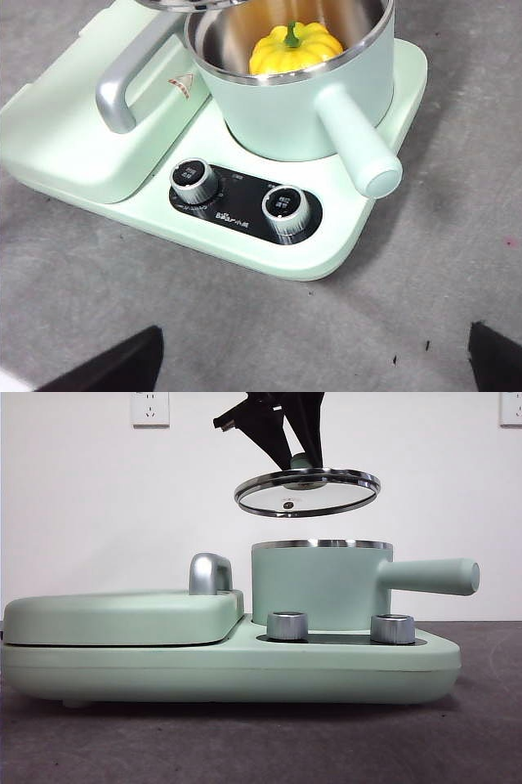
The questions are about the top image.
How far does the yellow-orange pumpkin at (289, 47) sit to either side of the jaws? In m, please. Left by 0.022 metres
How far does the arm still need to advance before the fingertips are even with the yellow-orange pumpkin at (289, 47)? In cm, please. 28.8 centimetres
